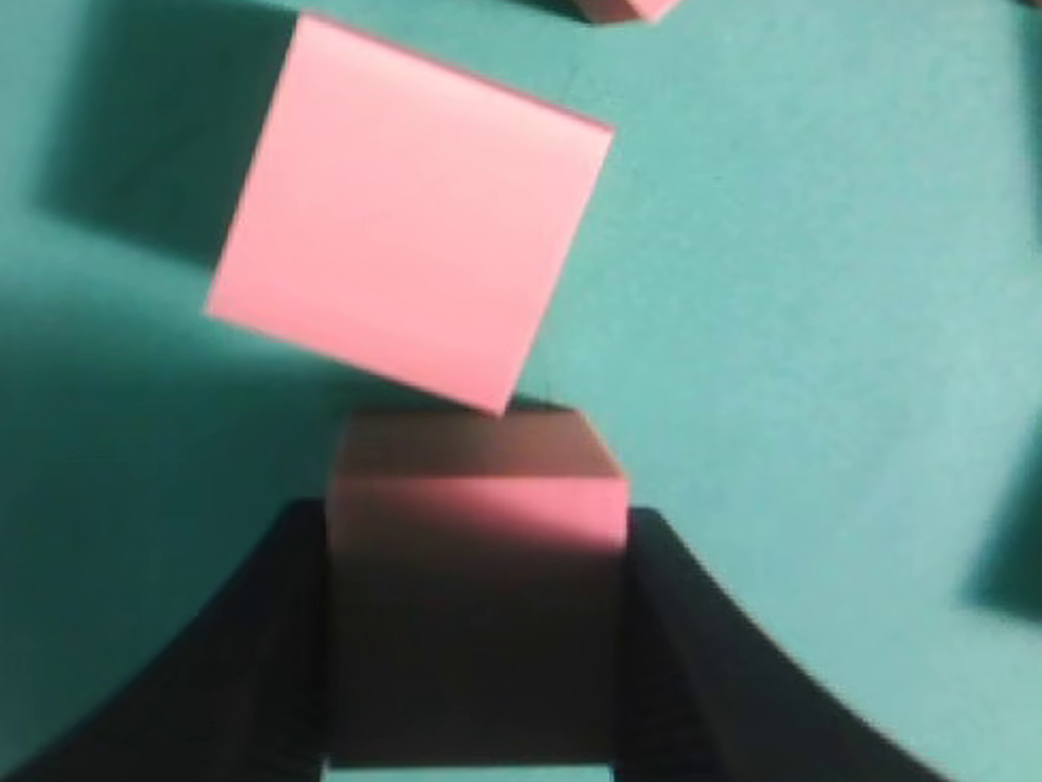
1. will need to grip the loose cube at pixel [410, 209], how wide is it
Measured across, the loose cube at pixel [410, 209] comes to 1.2 in.
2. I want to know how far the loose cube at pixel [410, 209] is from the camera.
The distance between the lens and the loose cube at pixel [410, 209] is 3.8 in.
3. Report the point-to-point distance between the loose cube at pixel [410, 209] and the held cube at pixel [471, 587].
The Euclidean distance from the loose cube at pixel [410, 209] to the held cube at pixel [471, 587] measures 1.5 in.
